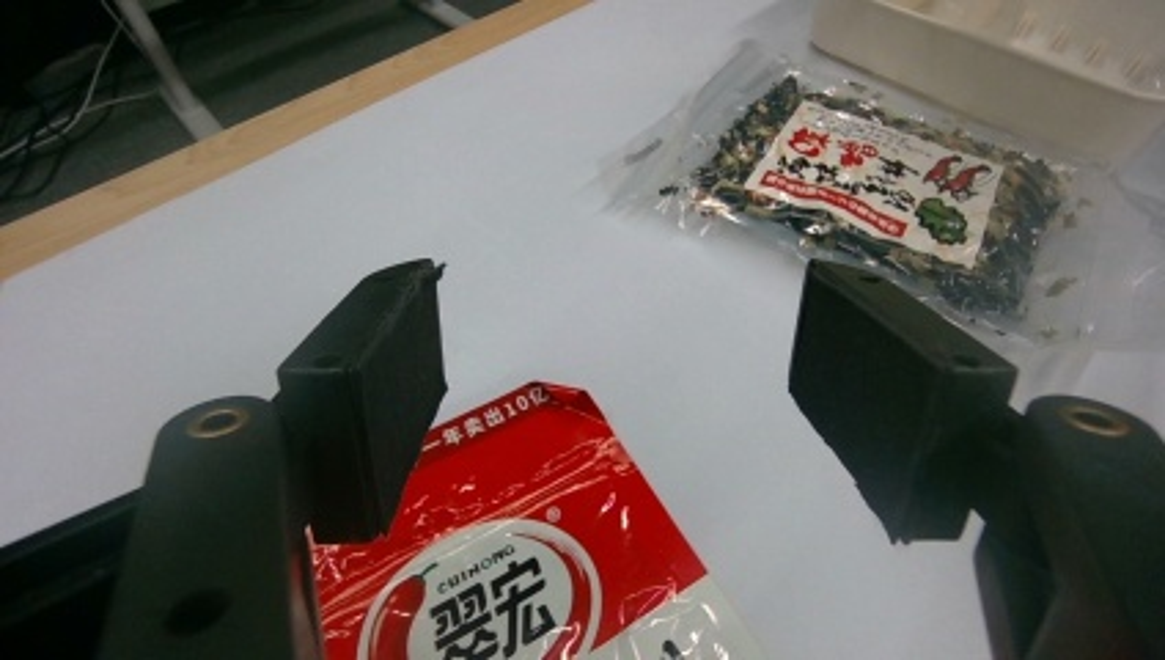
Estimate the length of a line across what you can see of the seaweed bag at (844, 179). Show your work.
True size ~ 23.8 cm
Opposite edges: (669, 118), (1089, 265)
Size in pixels = sqrt((1089 - 669)**2 + (265 - 118)**2) = 445 px
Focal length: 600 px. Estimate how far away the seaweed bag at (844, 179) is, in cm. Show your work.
Distance = focal length * true size / size in pixels = 600 * 23.8 / 445 = 32.1 cm
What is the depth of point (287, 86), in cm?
158.9
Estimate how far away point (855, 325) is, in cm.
9.0
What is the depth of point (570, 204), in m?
0.339
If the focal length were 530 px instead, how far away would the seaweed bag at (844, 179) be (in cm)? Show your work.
Distance = focal length * true size / size in pixels = 530 * 23.8 / 445 = 28.3 cm
